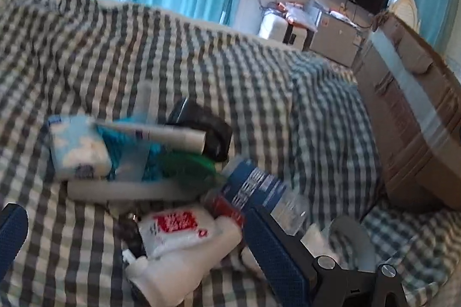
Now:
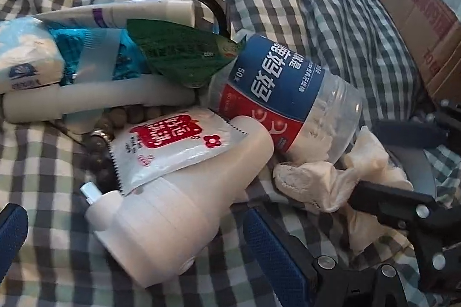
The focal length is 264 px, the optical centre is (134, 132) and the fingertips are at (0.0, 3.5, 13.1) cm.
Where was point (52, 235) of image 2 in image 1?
[100, 278]
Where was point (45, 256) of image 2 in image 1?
[95, 291]
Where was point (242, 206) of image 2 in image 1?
[217, 271]
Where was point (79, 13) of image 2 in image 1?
[125, 129]
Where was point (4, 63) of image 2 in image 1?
[71, 161]
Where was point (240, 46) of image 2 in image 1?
[229, 175]
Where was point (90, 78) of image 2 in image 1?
[128, 177]
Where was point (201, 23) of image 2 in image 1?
[207, 149]
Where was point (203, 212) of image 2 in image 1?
[192, 273]
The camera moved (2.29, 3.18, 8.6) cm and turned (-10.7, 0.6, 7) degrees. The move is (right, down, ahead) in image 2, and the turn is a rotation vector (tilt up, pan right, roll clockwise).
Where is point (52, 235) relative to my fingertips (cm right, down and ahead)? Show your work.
In image 1: (100, 278)
Lens distortion: large, but it mostly cancels out here
Corrected for the turn = (100, 278) rotated by (10.7, -0.6, -7) degrees = (114, 222)
Shift in x = 114 − 52 = 62 px
Pixels from centre = 114 − 134 = -20 px
Depth = (focal length × move right − pixels from centre × move ahead) ÷ shift = (264 × 2.29 − (-20) × 8.6) ÷ 62 = (604.56 − (-172)) ÷ 62 = 776.56 ÷ 62 = 12.5 cm
Right of the camera ≈ -4.3 cm
Down from the camera ≈ 5.4 cm
Offset = (right, down, depth) − fingertips = (-4.3, 5.4, 12.5) − (0.0, 3.5, 13.1) = (-4.3, 1.9, -0.6) cm
Would closing now pinch that exact spot? maybe
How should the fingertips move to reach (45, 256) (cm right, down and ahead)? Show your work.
In image 1: (95, 291)
Lens distortion: too large to triangulate
Depth ≈ 11.2 cm
Right of the camera ≈ -4.3 cm
Down from the camera ≈ 6.0 cm
Offset = (right, down, depth) − fingertips = (-4.3, 6.0, 11.2) − (0.0, 3.5, 13.1) = (-4.3, 2.5, -1.9) cm
Would closing now pinch that exact spot? no
